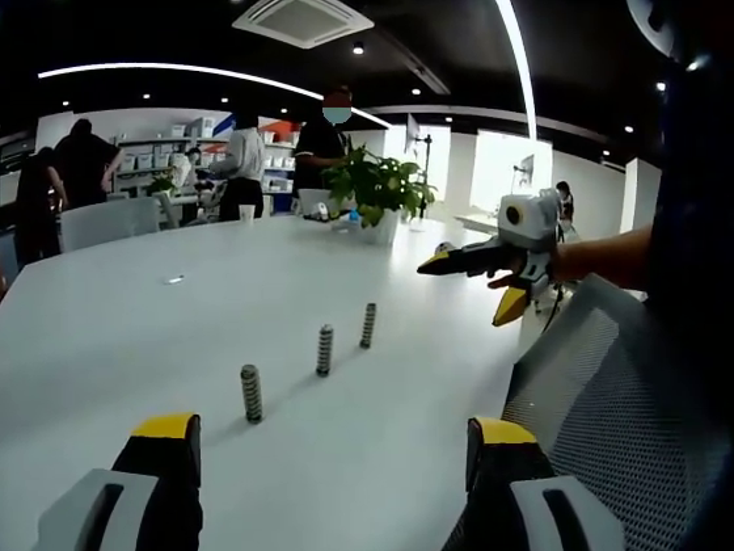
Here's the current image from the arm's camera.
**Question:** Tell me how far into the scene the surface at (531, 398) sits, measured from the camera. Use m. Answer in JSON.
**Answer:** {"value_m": 0.258}

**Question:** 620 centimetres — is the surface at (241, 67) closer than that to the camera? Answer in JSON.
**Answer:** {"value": true}

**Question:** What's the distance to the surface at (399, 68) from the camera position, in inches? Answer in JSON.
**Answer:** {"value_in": 136.4}

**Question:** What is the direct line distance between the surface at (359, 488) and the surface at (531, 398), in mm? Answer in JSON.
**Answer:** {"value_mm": 221}

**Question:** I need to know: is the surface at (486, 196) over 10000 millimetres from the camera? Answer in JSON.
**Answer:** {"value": false}

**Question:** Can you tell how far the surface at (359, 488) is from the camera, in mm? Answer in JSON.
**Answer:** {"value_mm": 158}

